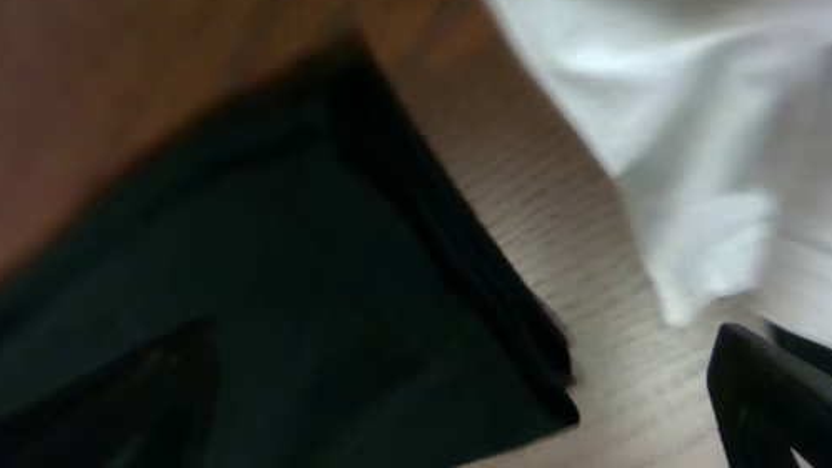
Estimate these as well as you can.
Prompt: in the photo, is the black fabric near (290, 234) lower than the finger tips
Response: No.

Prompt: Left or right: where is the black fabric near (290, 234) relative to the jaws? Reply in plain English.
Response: Left for the black fabric near (290, 234).

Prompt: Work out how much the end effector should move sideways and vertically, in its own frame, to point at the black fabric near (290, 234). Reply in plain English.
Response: Move 2.4 inches to the left and 1.2 inches down.

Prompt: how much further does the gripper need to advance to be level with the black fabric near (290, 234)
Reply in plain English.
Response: I'd say 3.6 inches.

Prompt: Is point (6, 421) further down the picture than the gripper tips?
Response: Yes.

